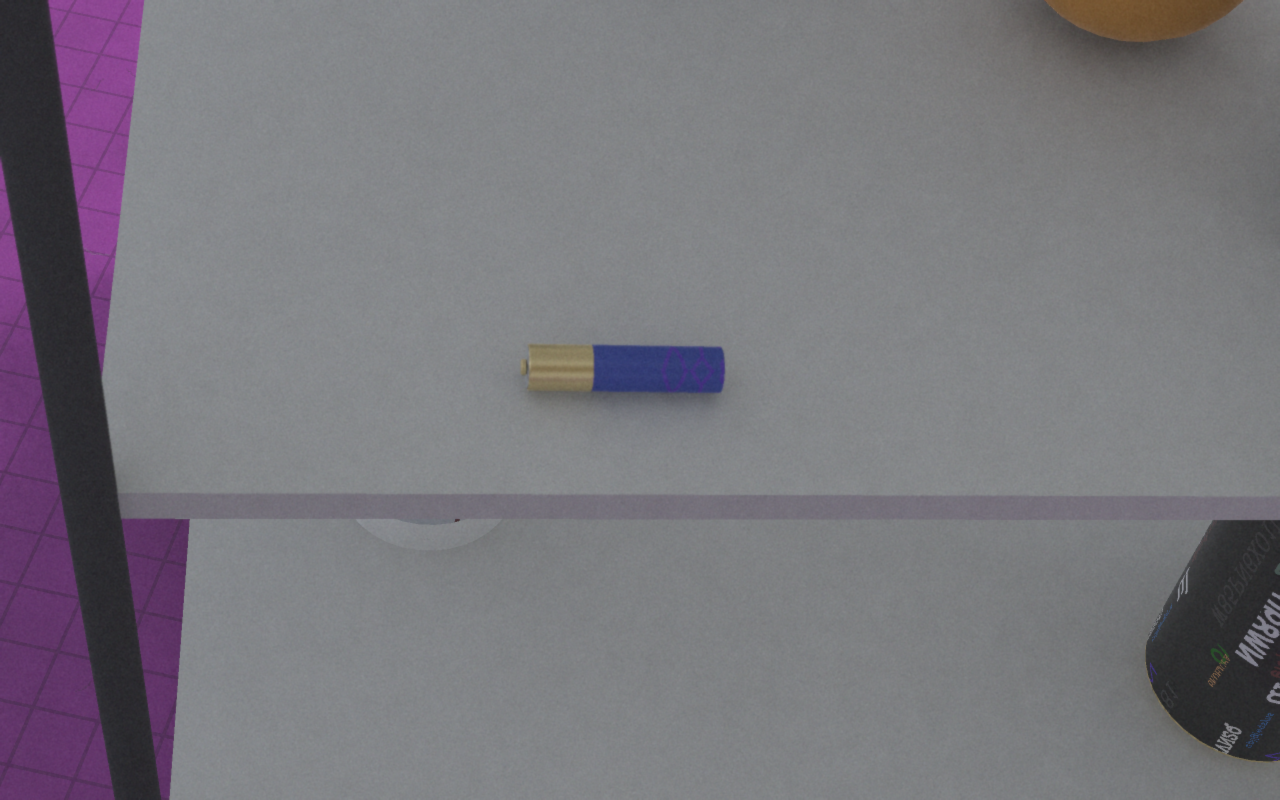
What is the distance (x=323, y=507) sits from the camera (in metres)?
0.43

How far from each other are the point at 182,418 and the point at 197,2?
137 mm

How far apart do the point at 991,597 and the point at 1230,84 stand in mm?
217

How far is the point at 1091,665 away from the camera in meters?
0.68

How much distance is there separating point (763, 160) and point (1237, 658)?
0.24m

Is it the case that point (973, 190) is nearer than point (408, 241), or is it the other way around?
point (408, 241)

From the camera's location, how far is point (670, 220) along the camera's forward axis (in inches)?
19.31

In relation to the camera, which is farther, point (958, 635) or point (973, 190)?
point (958, 635)

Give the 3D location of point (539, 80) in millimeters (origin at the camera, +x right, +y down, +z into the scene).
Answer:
(-26, -82, 517)

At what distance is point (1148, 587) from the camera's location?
2.316 ft

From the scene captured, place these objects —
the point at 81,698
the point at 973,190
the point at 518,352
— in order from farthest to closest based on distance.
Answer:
the point at 81,698, the point at 973,190, the point at 518,352

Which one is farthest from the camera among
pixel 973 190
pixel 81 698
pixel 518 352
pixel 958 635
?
pixel 958 635

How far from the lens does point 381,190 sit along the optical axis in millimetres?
486

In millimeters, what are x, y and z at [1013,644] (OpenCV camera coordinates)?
(126, 83, 684)

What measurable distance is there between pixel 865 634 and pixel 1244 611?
0.13m

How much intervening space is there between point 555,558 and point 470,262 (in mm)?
228

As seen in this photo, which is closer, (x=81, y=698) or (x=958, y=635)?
(x=81, y=698)

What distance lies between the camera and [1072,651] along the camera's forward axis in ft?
2.25

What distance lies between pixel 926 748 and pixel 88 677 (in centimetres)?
27.0

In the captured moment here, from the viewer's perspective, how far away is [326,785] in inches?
24.47

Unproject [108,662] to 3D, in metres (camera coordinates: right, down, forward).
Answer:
(-0.121, 0.060, 0.461)

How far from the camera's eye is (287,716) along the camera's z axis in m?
0.64

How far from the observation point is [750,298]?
0.48 metres
